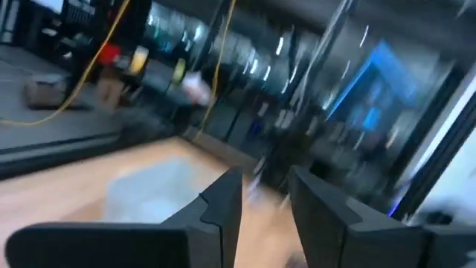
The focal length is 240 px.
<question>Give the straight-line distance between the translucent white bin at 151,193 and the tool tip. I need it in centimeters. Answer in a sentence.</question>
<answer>The gap is 39.9 cm.</answer>
